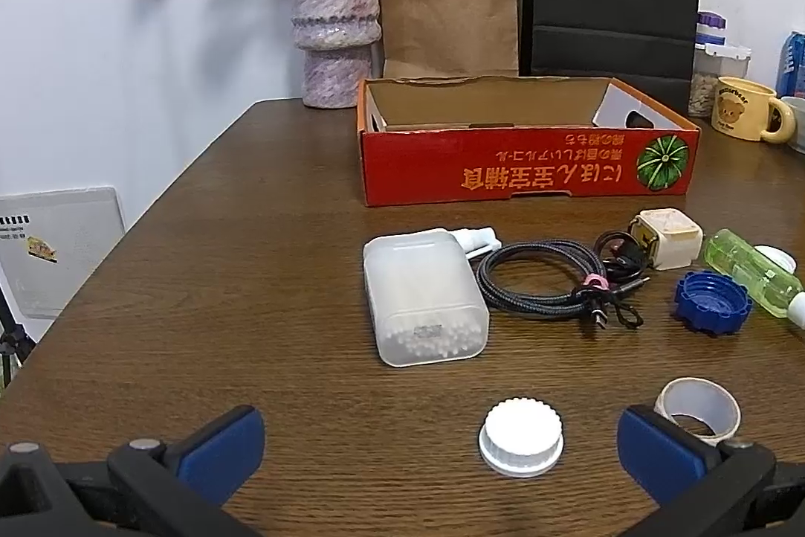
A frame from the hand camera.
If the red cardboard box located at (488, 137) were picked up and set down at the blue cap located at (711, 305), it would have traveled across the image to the right.
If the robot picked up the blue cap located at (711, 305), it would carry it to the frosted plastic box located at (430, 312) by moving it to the left in the frame.
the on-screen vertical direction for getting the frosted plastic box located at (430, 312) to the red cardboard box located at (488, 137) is up
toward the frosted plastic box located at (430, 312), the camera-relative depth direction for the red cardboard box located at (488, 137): closer
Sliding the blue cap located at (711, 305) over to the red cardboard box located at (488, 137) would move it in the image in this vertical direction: up.
